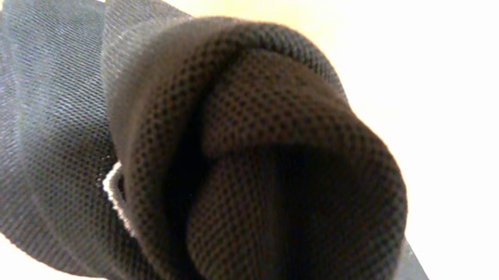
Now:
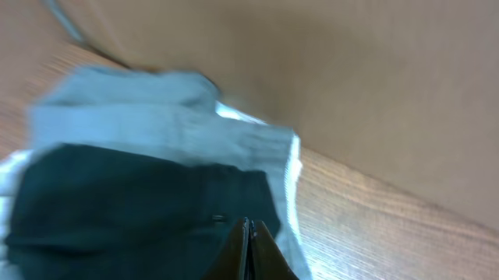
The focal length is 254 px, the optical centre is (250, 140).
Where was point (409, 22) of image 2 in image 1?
out of view
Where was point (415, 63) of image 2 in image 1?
out of view
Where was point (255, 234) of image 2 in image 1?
on the gripper
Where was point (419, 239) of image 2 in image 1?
out of view
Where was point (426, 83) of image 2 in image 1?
out of view
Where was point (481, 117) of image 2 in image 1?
out of view
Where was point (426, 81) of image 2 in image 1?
out of view
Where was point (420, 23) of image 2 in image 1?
out of view
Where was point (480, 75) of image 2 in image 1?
out of view
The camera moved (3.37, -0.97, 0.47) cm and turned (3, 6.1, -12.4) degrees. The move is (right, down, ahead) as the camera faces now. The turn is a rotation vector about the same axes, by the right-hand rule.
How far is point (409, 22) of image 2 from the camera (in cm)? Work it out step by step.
In image 1: out of view, so can't triangulate
Depth ≈ 15.6 cm
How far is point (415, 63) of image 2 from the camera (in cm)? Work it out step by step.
In image 1: out of view, so can't triangulate
Depth ≈ 17.7 cm
